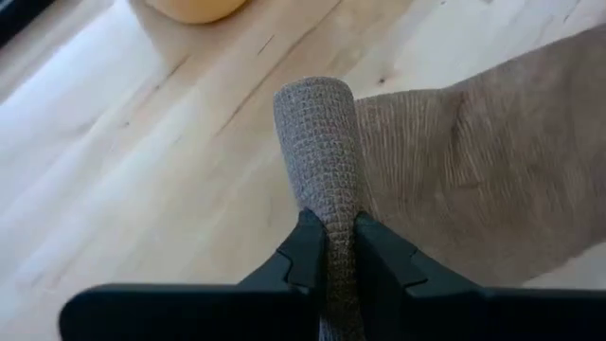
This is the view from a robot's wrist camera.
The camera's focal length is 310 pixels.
pixel (98, 230) depth from viewpoint: 19.7 cm.
pixel (189, 232) vs pixel (144, 86) nearer camera: Pixel (189, 232).
pixel (315, 97) distance from lens: 10.9 cm.
pixel (267, 55) depth (from camera): 22.0 cm.
depth order pixel (388, 245) vs pixel (137, 42) - farther: Pixel (137, 42).
pixel (267, 55)–pixel (388, 245) distance: 18.3 cm.
dist pixel (315, 97) to pixel (189, 232): 12.4 cm.
